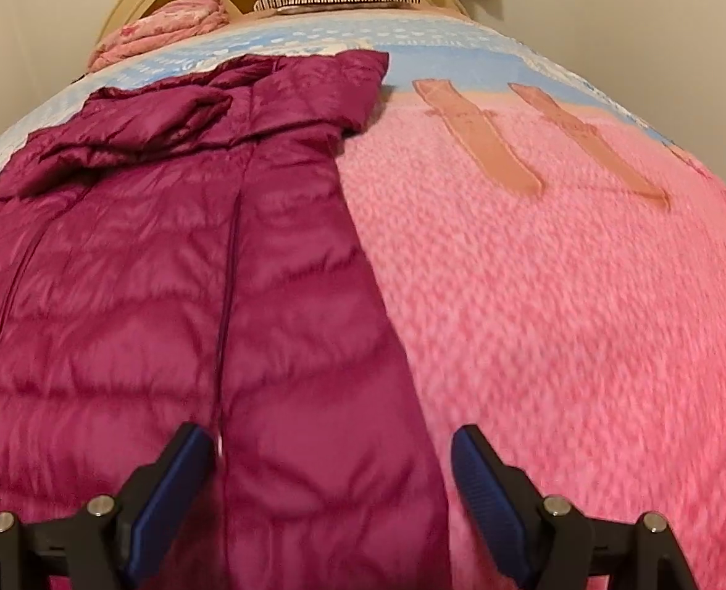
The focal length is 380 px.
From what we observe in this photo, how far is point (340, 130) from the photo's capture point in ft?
0.763

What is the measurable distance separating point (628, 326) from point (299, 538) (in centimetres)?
14.7

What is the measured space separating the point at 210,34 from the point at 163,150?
3.795 feet

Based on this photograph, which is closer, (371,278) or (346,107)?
(371,278)

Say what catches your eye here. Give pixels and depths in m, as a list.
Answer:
- bed cover (584, 340): 0.127 m

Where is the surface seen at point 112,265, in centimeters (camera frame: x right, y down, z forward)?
(-11.9, -1.7, 15.3)

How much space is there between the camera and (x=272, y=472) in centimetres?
9.4

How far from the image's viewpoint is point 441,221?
169mm

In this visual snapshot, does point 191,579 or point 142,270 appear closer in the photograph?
point 191,579

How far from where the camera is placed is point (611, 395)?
0.113 m

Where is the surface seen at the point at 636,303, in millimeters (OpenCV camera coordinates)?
(123, 0, 138)

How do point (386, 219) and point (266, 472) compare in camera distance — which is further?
point (386, 219)

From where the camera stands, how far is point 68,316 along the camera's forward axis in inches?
5.19

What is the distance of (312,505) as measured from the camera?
88 mm

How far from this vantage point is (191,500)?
80 millimetres

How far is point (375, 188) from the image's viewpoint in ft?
0.621

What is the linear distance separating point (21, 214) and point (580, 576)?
0.352m

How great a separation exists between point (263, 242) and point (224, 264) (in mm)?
18
